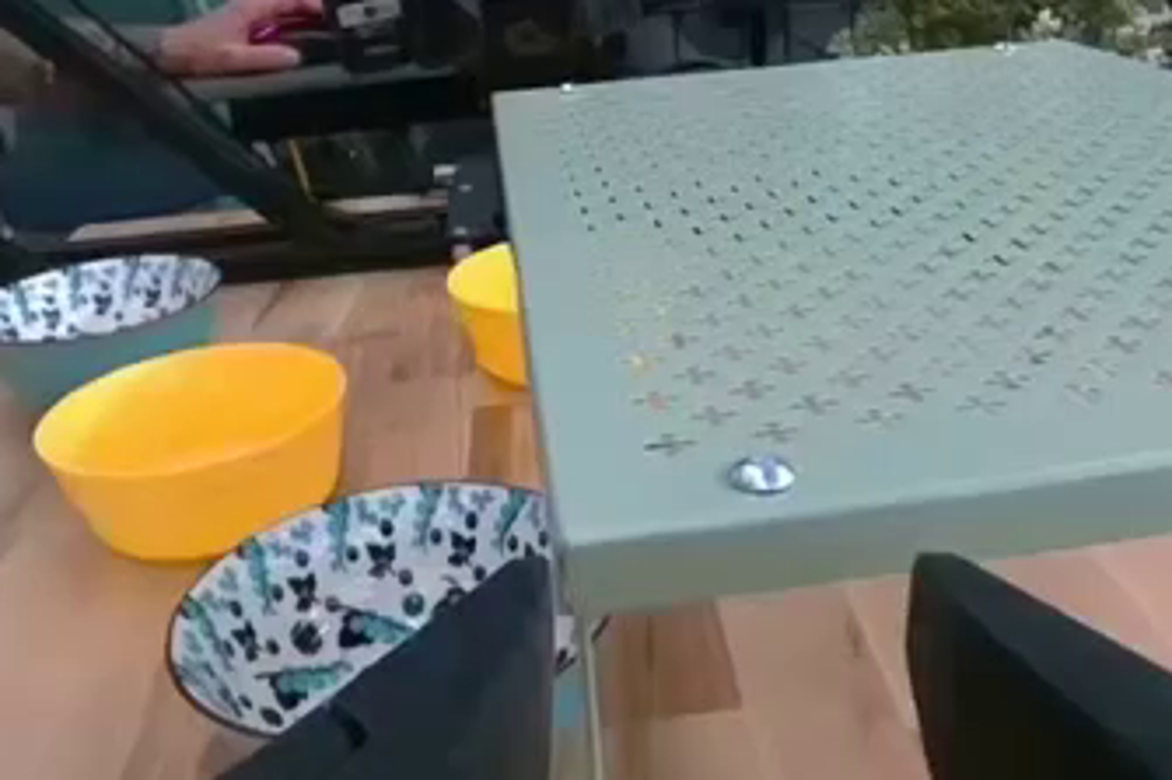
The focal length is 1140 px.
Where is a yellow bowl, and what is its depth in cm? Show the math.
Location: (232, 463)
Endpoints: (77, 507), (343, 374)
Size in pixels = sqrt((343 - 77)**2 + (507 - 374)**2) = 297 px
Real size ~ 11.3 cm
Distance from the camera = focal length * real size / size in pixels = 1140 * 11.3 / 297 = 43.4 cm
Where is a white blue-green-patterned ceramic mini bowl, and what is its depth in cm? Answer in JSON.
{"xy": [99, 295], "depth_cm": 60.4}
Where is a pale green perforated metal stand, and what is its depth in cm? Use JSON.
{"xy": [1079, 299], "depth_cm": 21.0}
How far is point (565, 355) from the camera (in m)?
0.202
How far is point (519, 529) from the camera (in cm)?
34.9
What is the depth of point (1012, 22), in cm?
55.8
